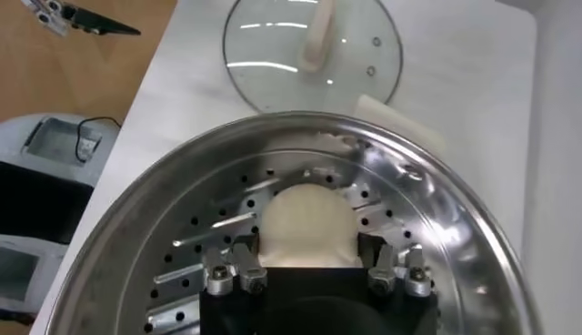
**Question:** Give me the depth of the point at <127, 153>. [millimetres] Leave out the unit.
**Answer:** 401

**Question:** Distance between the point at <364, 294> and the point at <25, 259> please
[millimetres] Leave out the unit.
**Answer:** 1018

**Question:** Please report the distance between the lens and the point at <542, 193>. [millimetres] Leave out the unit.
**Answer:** 430

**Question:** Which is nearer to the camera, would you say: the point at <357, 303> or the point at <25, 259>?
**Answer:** point at <357, 303>

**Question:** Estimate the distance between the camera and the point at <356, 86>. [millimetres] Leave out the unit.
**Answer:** 454

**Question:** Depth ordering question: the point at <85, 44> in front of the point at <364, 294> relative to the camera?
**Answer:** no

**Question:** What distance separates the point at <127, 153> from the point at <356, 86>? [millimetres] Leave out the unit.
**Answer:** 341

